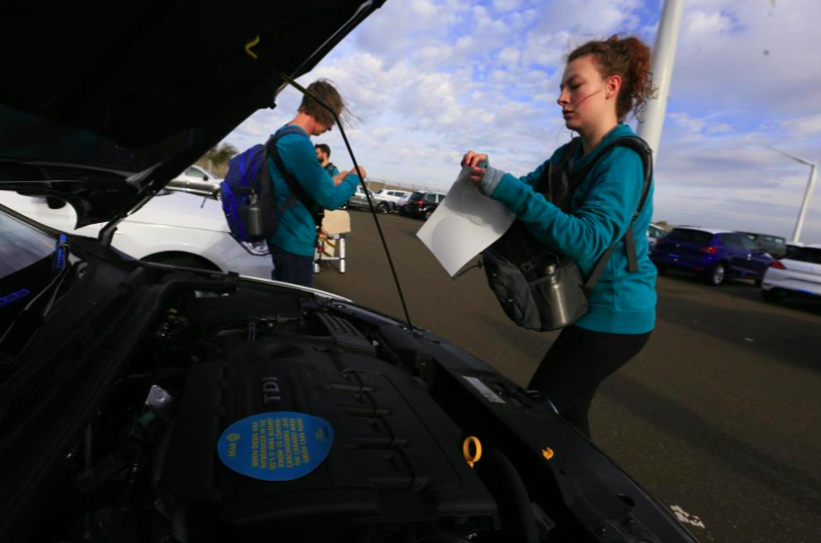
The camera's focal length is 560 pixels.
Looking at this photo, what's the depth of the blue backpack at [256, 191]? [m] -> 2.399 m.
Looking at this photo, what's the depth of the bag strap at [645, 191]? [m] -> 1.467 m.
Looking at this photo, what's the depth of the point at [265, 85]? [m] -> 1.507 m.
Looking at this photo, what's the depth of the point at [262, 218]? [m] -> 2.357 m.
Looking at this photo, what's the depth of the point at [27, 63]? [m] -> 1.093 m.
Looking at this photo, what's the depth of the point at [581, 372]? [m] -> 1.573 m.
